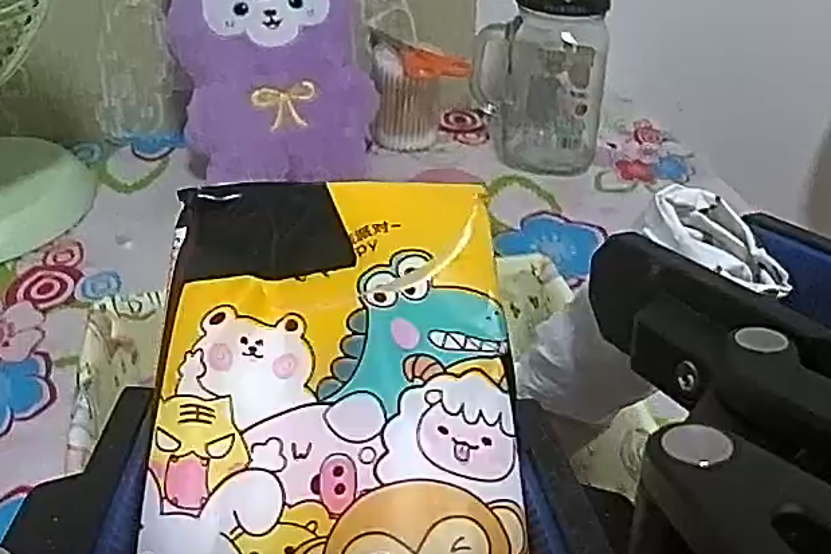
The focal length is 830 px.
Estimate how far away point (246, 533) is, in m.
0.092
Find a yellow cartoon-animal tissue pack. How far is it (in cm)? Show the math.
Pixel: (336, 455)
Endpoints: (151, 441), (516, 426)
Span in the image = √((516 - 151)² + (441 - 426)²) = 365 px
Real span ≈ 4.6 cm
Distance = focal length · real span / span in the image = 830 · 4.6 / 365 = 10.5 cm
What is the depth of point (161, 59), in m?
0.666
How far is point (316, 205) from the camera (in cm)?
12.1
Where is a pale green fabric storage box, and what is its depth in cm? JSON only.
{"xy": [101, 348], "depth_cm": 30.5}
